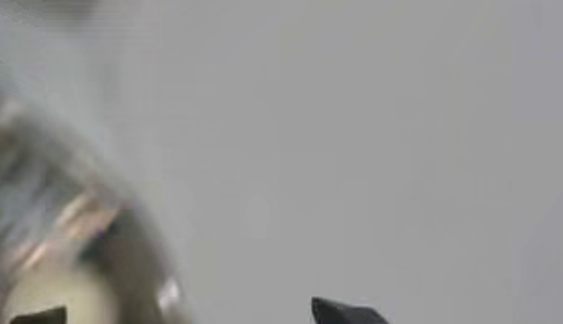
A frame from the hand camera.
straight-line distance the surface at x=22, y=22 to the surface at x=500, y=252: 66 centimetres
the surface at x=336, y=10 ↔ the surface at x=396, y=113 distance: 13 centimetres
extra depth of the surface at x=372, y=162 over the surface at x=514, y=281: 9 centimetres
